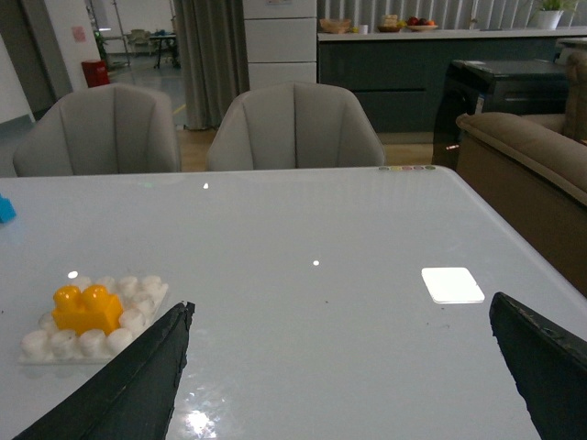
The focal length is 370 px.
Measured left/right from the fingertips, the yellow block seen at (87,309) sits 9.1 inches to the left.
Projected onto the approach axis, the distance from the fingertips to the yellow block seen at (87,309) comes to 8.5 inches.
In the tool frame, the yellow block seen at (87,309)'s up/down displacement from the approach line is 8.1 inches down.
